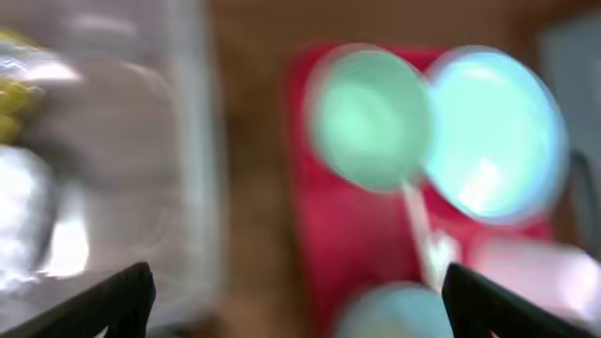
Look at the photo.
For the fingers to line up with the white mass @ (23, 211), the hand should shift 167 millimetres to the left.
To be level with the white mass @ (23, 211), the gripper must still advance 81 millimetres.
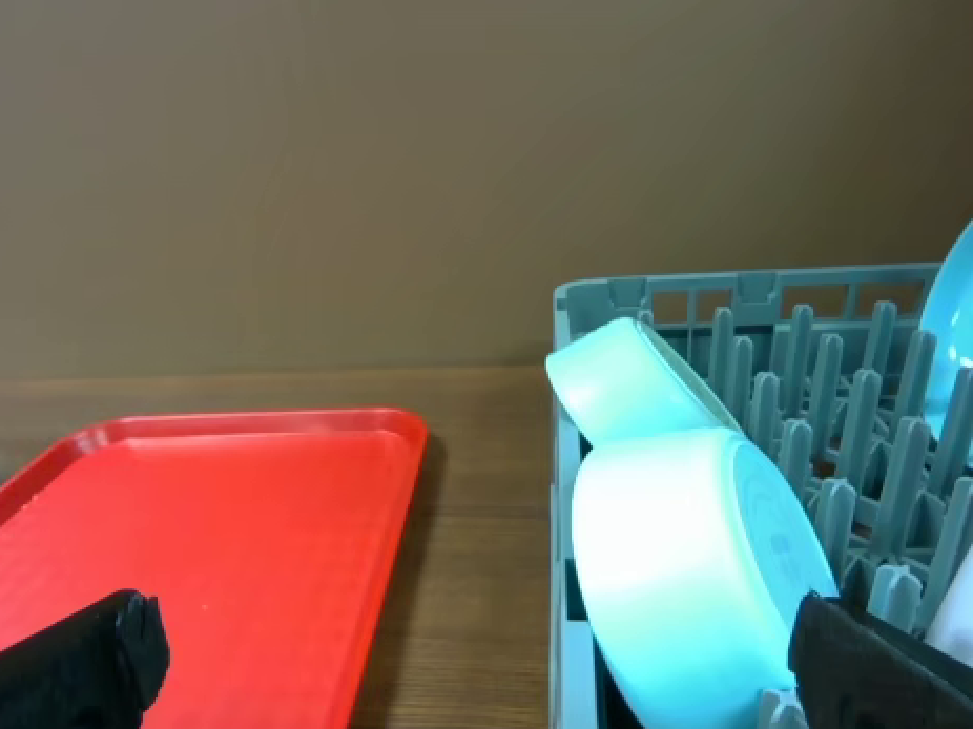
For the fingers to line up with the bowls @ (696, 570), the hand should shift 64 millimetres to the right.
To be level with the bowls @ (696, 570), the gripper must still advance 89 millimetres.
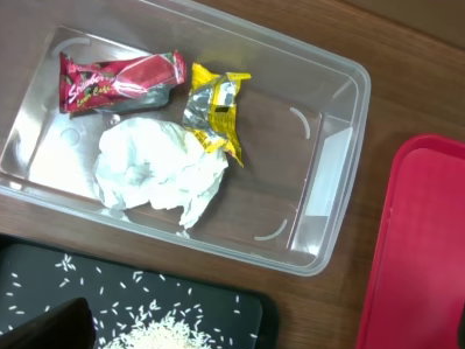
For the fingers to line up with the crumpled white napkin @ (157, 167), the hand should shift 113 millimetres to the left.
To be level with the black tray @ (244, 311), the gripper must still advance 208 millimetres.
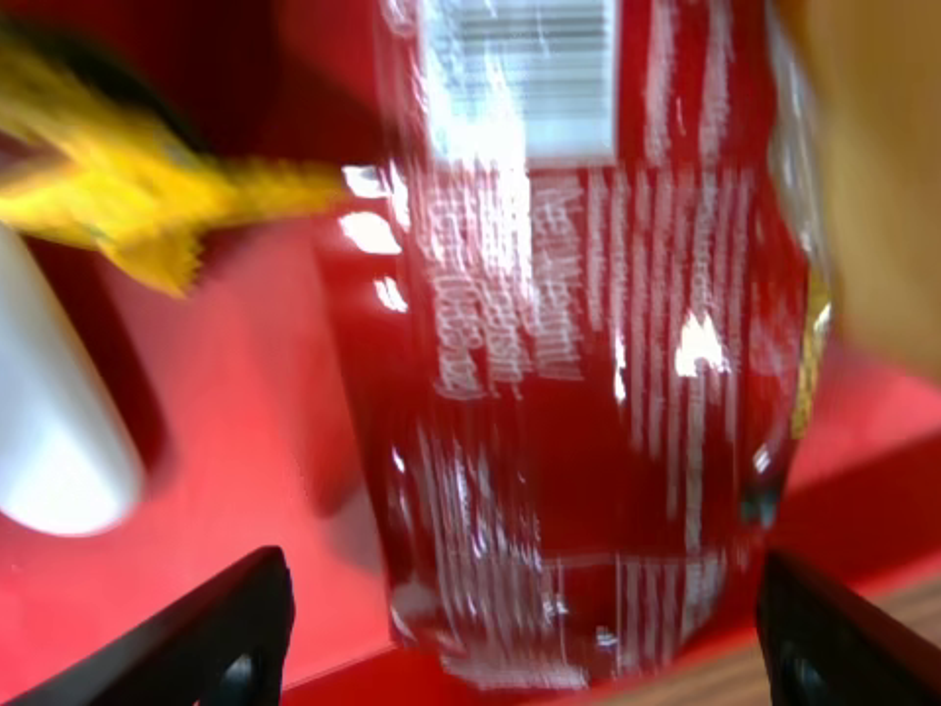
For the fingers to line up with the white spoon @ (0, 393), the hand should shift 72 millimetres to the left.
To be level with the white spoon @ (0, 393), the gripper must still advance 5 millimetres.
